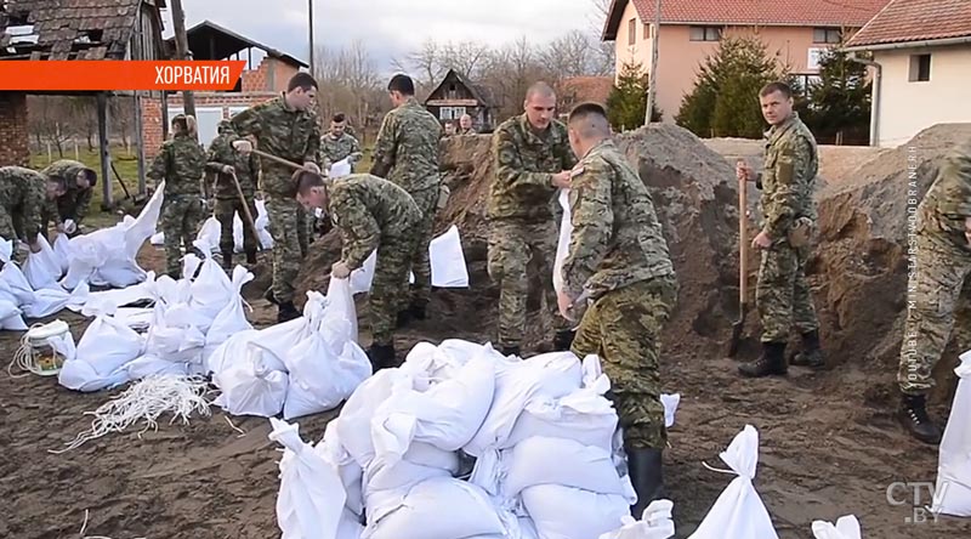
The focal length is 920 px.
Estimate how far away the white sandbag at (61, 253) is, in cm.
834.8
